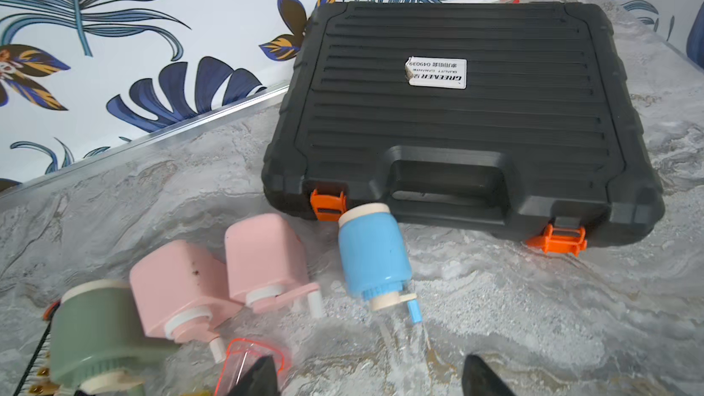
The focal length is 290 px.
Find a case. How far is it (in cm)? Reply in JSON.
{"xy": [453, 116], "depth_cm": 28.3}
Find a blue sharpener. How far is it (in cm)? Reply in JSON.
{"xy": [374, 253], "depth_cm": 22.9}
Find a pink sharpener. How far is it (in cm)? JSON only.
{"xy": [176, 287], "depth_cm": 23.7}
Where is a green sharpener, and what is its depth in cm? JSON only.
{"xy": [97, 337], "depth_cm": 22.4}
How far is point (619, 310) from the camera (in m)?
0.270
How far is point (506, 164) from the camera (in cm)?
26.0
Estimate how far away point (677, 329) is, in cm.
26.0
